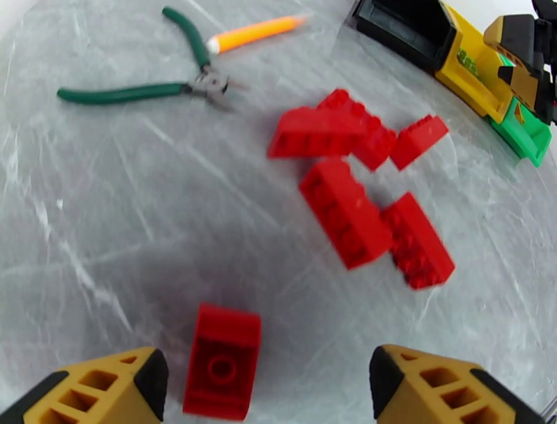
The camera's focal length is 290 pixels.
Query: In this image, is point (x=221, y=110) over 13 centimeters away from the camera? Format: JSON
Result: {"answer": true}
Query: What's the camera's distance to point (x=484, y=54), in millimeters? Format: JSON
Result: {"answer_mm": 318}
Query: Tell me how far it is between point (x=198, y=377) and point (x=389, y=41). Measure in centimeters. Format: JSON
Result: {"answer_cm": 37.2}
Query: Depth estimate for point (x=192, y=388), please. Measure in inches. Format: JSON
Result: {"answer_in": 4.6}
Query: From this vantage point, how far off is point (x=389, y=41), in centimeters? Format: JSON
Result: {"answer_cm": 27.8}
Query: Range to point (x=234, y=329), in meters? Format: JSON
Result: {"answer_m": 0.132}
